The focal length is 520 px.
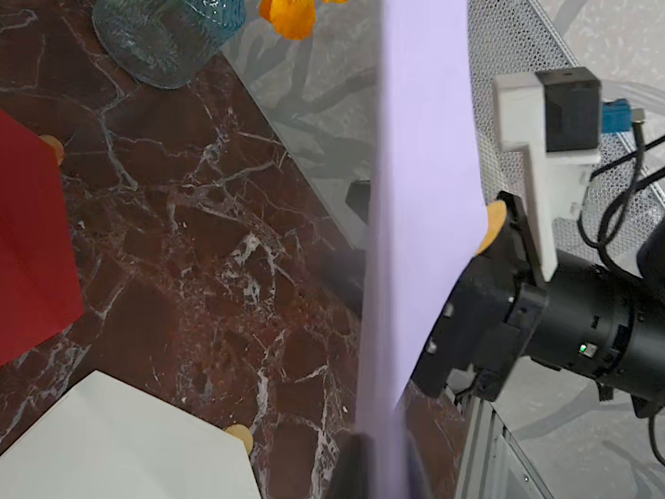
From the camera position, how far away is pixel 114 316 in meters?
0.44

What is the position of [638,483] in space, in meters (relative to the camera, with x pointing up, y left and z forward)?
(-0.327, -0.468, 0.802)

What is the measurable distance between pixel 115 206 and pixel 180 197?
7.5 cm

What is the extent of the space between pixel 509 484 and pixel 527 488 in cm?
5.4

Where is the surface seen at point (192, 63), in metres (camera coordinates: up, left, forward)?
(0.203, 0.159, 0.588)

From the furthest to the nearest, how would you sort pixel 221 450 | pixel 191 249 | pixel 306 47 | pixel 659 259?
pixel 306 47 → pixel 191 249 → pixel 221 450 → pixel 659 259

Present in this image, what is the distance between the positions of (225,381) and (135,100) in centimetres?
29.1

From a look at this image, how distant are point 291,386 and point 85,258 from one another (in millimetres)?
226

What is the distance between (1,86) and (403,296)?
0.48 m

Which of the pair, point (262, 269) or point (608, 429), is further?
point (608, 429)

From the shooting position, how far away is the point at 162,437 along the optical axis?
1.371 ft

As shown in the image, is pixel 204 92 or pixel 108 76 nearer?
pixel 108 76

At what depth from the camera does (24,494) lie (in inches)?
13.73

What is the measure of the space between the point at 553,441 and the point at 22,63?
2.779 ft

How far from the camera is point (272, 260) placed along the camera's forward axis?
0.61 m

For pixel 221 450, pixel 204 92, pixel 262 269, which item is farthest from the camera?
pixel 204 92

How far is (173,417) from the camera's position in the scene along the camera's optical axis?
0.43 m

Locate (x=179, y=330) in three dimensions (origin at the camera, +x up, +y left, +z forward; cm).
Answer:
(-6.2, 13.0, 47.9)

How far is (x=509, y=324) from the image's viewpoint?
0.771 ft

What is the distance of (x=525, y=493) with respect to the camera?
0.80 metres

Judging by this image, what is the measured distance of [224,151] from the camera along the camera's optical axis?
63.2 centimetres

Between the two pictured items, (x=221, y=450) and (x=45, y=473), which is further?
(x=221, y=450)

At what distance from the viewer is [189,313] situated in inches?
19.48
